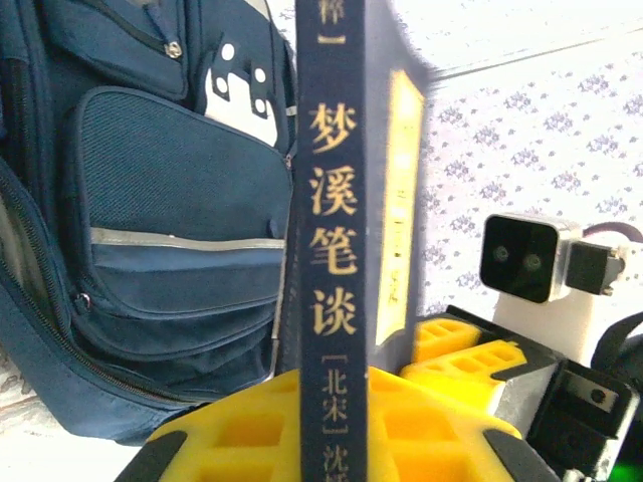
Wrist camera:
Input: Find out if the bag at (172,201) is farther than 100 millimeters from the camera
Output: Yes
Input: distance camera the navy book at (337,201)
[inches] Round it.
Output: 2 inches
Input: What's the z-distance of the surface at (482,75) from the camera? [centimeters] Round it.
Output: 79 centimeters
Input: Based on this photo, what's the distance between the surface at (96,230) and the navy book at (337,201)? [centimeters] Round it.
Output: 22 centimeters
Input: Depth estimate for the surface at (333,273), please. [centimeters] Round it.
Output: 5 centimeters
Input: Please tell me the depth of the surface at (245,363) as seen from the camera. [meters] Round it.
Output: 0.35 meters
